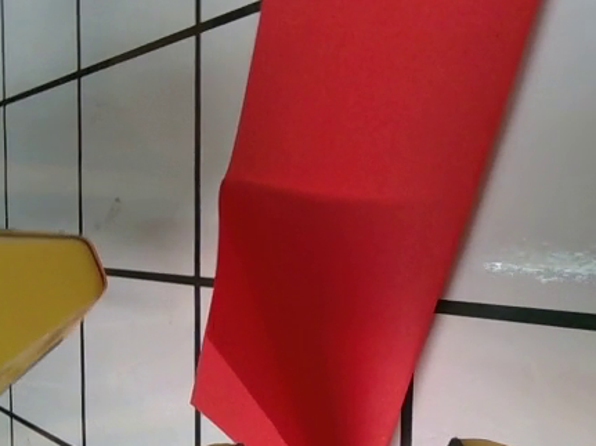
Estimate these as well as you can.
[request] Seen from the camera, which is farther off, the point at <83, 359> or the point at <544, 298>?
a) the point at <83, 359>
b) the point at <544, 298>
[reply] a) the point at <83, 359>
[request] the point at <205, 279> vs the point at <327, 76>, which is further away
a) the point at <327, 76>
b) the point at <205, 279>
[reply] b) the point at <205, 279>
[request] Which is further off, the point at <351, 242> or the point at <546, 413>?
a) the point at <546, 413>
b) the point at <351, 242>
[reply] b) the point at <351, 242>
